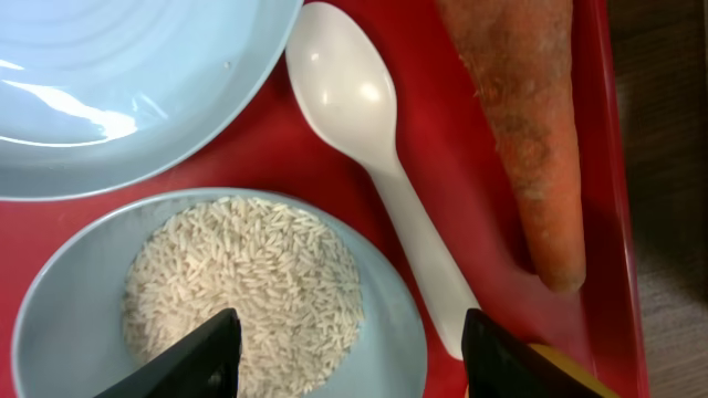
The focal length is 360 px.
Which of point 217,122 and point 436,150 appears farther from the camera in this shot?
point 436,150

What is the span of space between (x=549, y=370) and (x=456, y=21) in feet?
0.318

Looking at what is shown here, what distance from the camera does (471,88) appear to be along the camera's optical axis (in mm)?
136

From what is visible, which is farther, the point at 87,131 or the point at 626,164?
the point at 626,164

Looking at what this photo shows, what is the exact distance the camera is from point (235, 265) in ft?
0.427

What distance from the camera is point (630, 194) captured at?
0.519 feet

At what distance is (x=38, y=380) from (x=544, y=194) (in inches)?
6.87

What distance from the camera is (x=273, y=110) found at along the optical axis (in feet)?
0.431

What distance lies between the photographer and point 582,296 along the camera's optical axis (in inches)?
6.56

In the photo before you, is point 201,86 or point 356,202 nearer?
point 201,86

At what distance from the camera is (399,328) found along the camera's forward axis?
120mm

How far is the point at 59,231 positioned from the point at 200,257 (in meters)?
0.059

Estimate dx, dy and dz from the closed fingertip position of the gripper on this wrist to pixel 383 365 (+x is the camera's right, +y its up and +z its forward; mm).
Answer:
(11, -26, 34)

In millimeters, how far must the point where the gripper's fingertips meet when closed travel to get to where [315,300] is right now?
46

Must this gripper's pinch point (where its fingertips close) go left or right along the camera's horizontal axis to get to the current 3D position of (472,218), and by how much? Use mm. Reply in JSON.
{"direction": "right", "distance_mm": 51}

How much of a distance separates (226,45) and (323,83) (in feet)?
0.113

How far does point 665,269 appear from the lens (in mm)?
171

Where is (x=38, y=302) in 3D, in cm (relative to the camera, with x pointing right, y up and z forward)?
(-9.0, -2.9, 10.1)

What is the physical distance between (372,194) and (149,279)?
0.287 feet

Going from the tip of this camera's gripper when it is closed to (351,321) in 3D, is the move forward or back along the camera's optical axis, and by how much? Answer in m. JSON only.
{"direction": "forward", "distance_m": 0.047}

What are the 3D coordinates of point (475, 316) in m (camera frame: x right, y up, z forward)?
(0.029, -0.028, 0.087)

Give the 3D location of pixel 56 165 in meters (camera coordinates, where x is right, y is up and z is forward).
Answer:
(-0.102, 0.012, 0.121)

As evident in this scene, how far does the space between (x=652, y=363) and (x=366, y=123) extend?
0.197 m

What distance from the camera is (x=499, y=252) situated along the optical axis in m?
0.156

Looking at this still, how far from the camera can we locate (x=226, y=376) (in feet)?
0.281
